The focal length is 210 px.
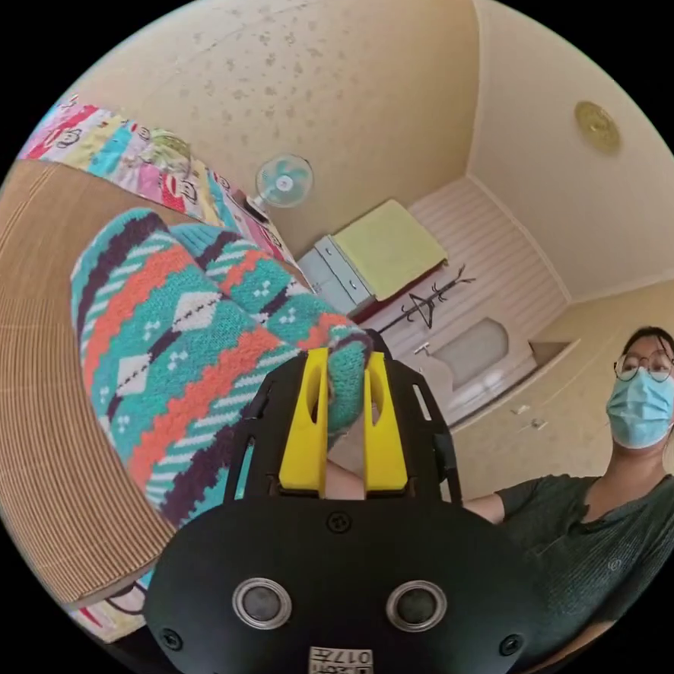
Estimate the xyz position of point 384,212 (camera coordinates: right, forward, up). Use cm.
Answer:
(55.6, 235.4, 152.6)

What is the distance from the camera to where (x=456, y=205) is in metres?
2.303

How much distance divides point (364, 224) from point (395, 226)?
1.232 feet

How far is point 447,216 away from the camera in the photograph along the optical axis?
2352mm

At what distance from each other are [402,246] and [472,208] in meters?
1.215

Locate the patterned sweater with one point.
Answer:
[179,348]

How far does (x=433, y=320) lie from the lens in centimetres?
242.6

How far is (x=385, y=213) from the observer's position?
7.715 ft

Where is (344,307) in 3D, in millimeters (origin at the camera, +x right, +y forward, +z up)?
(86, 2363, 324)

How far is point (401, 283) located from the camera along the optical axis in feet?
7.576

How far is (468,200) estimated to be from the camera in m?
2.237

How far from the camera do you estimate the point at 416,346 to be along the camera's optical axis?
8.174 feet

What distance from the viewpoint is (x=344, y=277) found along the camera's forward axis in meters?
2.382

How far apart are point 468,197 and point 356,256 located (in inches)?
71.63
